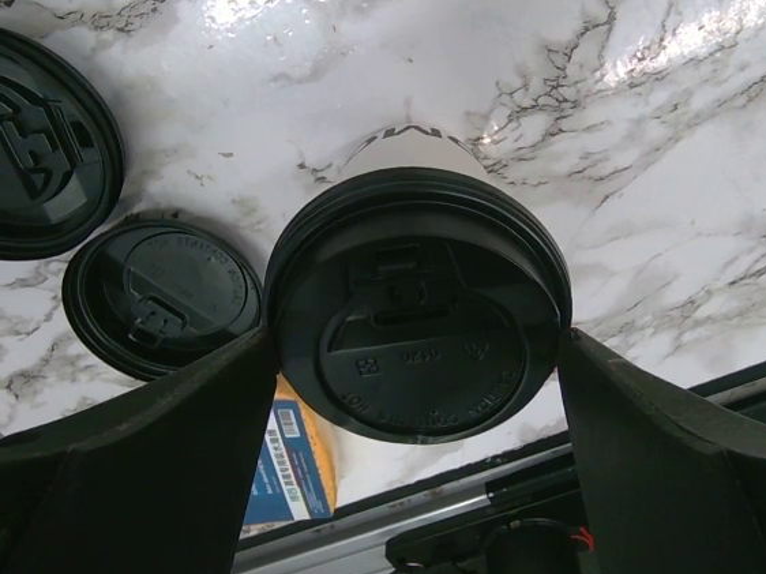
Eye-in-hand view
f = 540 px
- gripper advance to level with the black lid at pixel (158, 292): 7.9 centimetres
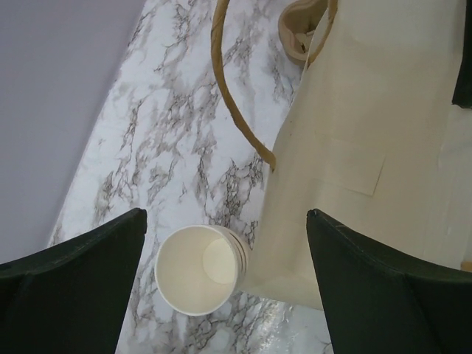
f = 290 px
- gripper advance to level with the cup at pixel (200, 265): 7.7 centimetres
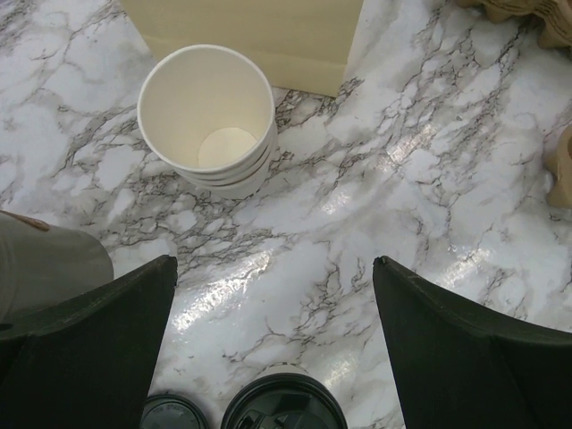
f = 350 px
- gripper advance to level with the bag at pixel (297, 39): 23.5 centimetres
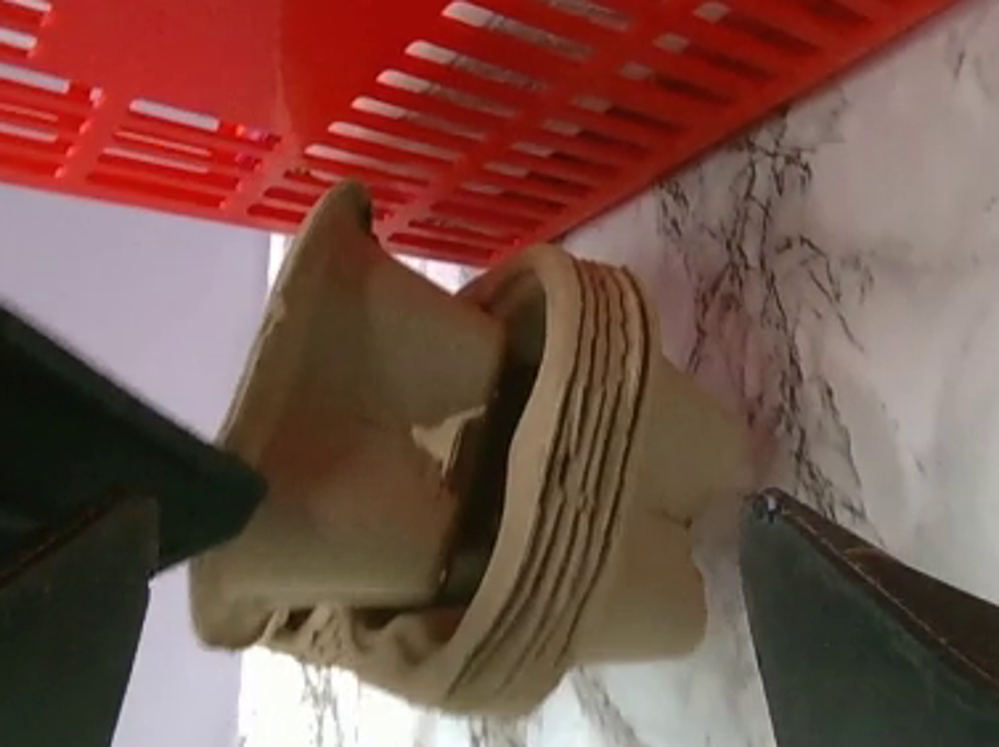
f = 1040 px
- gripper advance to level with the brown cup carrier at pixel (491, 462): 4.8 centimetres
